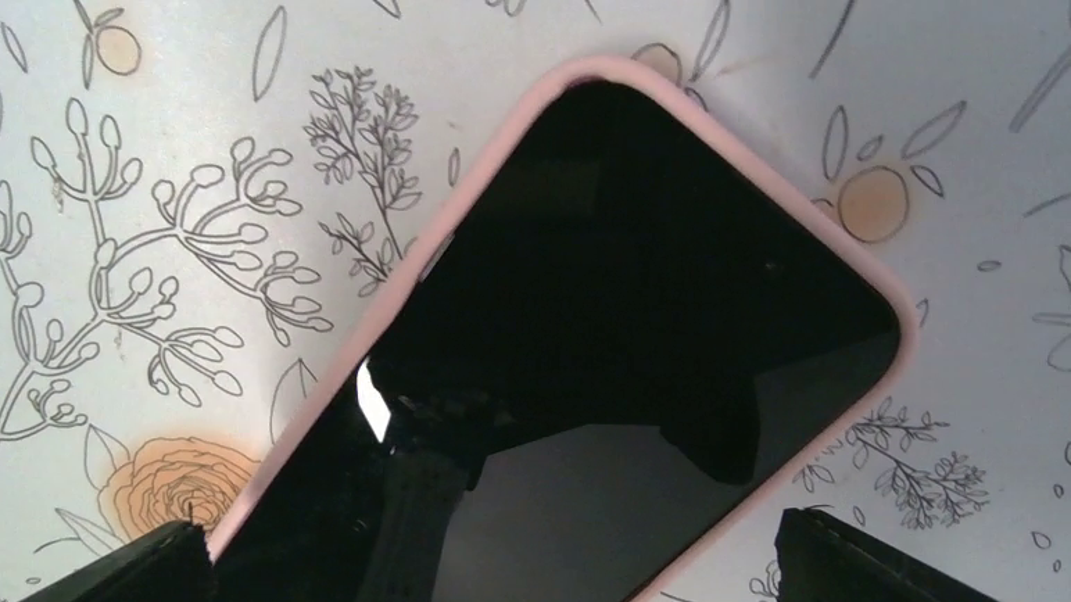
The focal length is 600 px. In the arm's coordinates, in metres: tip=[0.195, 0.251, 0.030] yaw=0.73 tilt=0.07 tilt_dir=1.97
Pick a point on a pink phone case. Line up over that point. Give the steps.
Pink phone case: at (606, 68)
Going straight down, the gripper lands at: (496, 472)
Gap right in the image ≈ 0.018 m
Gap up in the image ≈ 0.071 m
Image right, in the arm's axes = (cos(yaw), sin(yaw)) = (cos(0.73), sin(0.73)) = (0.745, 0.667)
Image up, in the arm's axes = (-sin(yaw), cos(yaw)) = (-0.667, 0.745)
Move = gap right × image right + gap up × image up = 0.018 × (0.745, 0.667) + 0.071 × (-0.667, 0.745) = (-0.034, 0.065) m
Target = tip + move = (0.195, 0.251) + (-0.034, 0.065) = (0.161, 0.316) m
Distance to move = √((-0.034)² + 0.065²) = 0.073 m
Lined up to begin with (within 0.02 m)? 0.073 ≥ 0.02, so no
